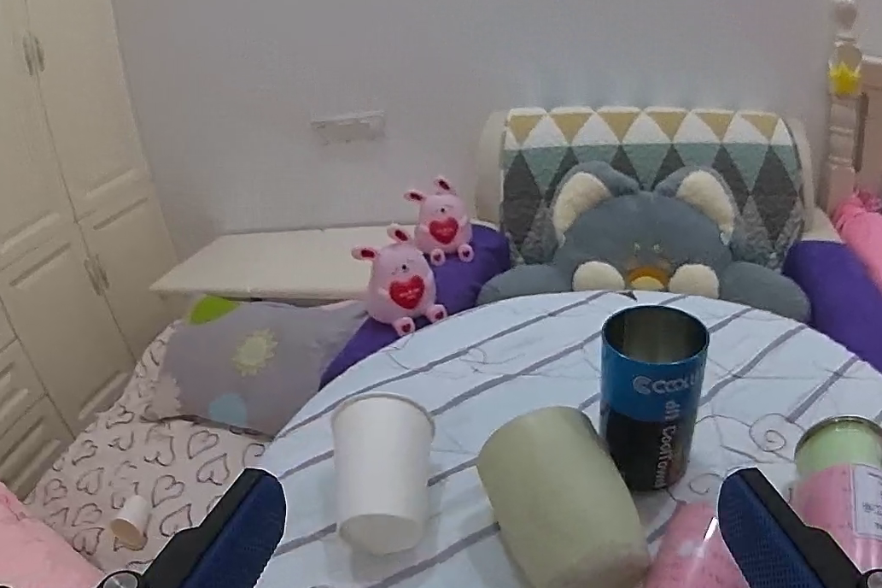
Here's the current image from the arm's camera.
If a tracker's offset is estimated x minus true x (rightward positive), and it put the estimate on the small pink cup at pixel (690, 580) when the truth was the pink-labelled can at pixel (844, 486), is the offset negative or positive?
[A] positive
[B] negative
B
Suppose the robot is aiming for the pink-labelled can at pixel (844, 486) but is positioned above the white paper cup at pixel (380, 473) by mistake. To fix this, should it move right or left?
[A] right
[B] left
A
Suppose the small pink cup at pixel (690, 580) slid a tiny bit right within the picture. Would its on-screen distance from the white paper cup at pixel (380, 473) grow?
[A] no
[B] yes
B
